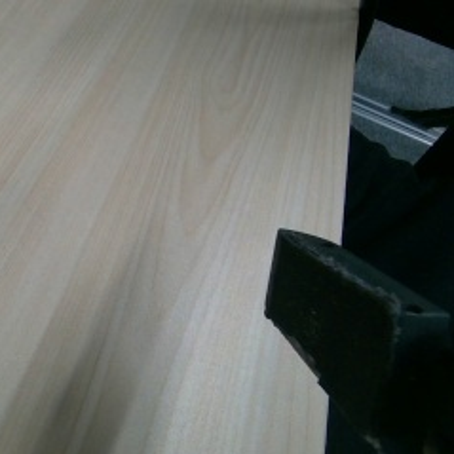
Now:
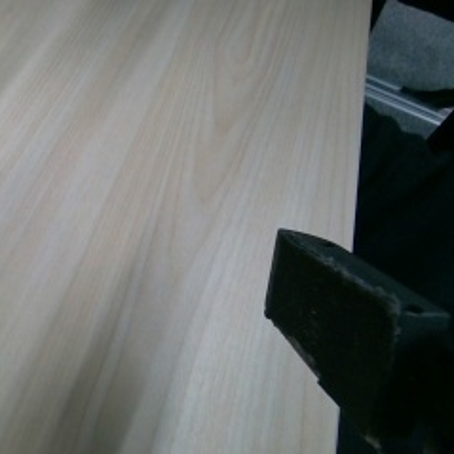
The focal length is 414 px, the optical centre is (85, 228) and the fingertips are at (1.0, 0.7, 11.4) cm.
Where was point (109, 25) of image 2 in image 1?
[96, 53]
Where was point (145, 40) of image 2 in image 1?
[131, 69]
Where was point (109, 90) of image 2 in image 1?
[95, 119]
